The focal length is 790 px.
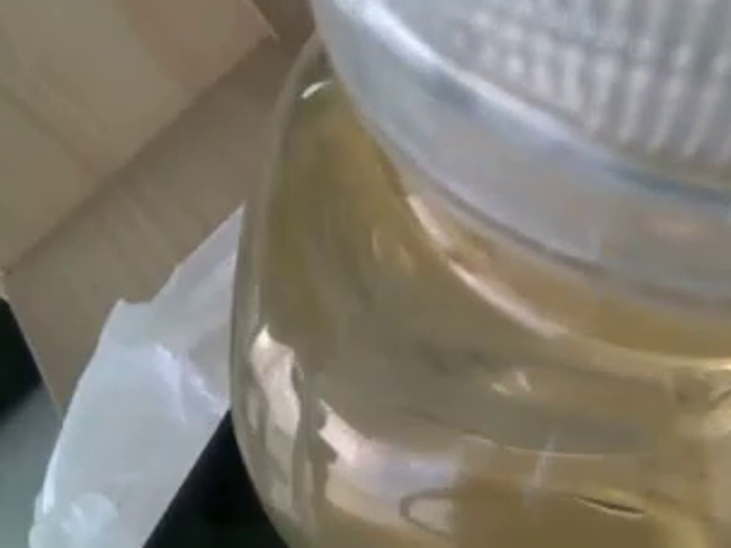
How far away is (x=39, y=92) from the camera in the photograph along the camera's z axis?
0.712m

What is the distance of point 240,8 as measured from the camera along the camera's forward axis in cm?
74.4

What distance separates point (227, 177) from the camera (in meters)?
0.677

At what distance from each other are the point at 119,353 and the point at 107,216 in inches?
13.85

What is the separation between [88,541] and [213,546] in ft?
1.012

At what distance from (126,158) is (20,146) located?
86mm

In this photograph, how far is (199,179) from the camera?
69.9 cm

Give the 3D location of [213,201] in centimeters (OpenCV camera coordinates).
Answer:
(-11.9, -5.7, 66.9)

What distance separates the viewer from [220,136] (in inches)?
28.44

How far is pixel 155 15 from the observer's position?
2.360 feet

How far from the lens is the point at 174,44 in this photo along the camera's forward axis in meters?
0.737

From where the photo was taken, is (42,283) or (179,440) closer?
(179,440)

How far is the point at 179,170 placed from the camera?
723 millimetres

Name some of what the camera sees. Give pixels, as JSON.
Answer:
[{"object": "bottle", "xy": [655, 348]}]

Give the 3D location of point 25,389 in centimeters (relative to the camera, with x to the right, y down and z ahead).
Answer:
(-74.4, 26.2, 186.5)

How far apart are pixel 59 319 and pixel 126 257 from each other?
2.87 inches

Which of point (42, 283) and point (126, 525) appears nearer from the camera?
point (126, 525)
